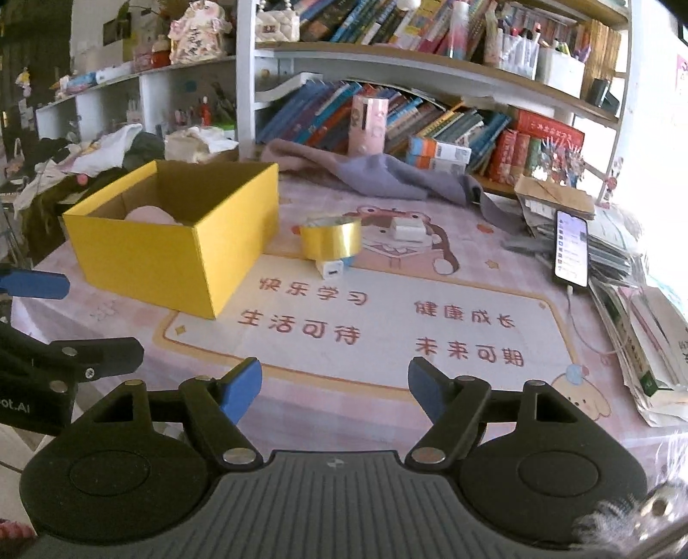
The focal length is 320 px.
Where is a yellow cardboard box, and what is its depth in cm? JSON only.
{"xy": [171, 254], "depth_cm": 29.4}
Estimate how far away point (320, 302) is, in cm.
38.0
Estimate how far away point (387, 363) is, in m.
0.31
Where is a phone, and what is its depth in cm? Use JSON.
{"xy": [570, 247], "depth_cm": 44.9}
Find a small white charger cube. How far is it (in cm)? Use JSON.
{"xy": [330, 268], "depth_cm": 41.0}
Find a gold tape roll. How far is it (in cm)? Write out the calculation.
Location: (330, 239)
Edge pixels: (300, 241), (361, 236)
Apparent span = √((361 − 300)² + (241 − 236)²) = 61 px
True span ≈ 7.9 cm
Depth = focal length × true span / apparent span = 320 × 7.9 / 61 = 41.4 cm
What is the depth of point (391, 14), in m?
0.55
